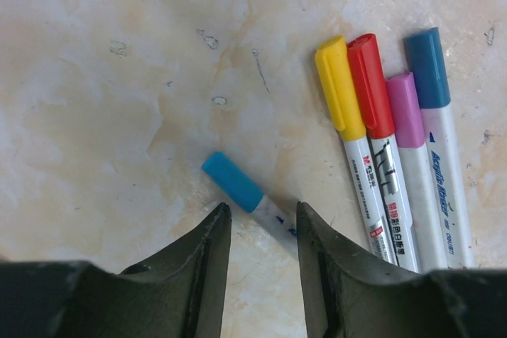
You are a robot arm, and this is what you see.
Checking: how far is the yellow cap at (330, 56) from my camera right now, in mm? 118 millimeters
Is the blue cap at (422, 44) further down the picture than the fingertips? No
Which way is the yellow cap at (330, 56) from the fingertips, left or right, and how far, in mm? 26 millimeters right
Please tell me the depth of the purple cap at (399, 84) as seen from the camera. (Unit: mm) 123 millimeters
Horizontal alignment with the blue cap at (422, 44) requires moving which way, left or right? Right
